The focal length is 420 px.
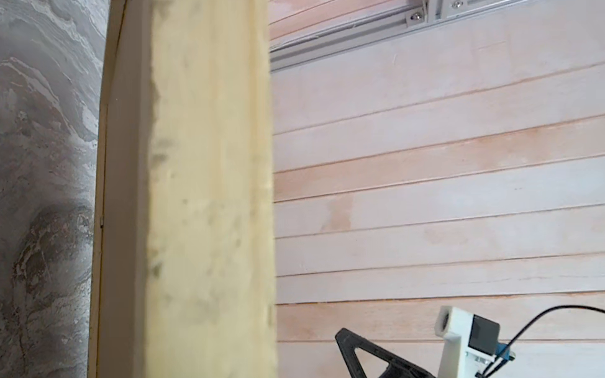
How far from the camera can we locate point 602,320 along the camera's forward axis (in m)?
0.75

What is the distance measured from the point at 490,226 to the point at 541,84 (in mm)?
223

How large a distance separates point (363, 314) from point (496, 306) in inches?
8.00

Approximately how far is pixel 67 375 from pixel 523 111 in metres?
0.75

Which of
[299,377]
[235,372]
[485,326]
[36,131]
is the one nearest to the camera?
[235,372]

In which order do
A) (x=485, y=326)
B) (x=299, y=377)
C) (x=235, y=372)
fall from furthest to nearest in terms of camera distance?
(x=299, y=377) → (x=485, y=326) → (x=235, y=372)

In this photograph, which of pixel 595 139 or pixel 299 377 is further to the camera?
pixel 299 377

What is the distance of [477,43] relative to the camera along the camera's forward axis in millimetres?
793

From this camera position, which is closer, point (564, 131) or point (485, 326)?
point (485, 326)

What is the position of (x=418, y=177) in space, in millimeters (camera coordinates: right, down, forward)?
(187, -19, 806)

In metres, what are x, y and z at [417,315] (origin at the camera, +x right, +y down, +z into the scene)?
(0.183, 0.203, 0.794)

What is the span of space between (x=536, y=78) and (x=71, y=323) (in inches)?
29.99

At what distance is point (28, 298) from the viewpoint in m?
0.29

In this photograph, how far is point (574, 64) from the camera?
0.77m

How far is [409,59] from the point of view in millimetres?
815

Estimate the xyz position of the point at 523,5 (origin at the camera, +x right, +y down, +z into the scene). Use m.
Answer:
(0.336, -0.276, 0.782)

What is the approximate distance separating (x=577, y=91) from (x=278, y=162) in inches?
18.64

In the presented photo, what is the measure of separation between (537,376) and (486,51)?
0.49 meters

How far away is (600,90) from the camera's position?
762mm

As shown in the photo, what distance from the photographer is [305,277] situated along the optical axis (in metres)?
0.83

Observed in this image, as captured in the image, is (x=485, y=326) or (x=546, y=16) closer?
(x=485, y=326)

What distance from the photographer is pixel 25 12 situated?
0.32 m

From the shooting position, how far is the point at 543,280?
30.05 inches
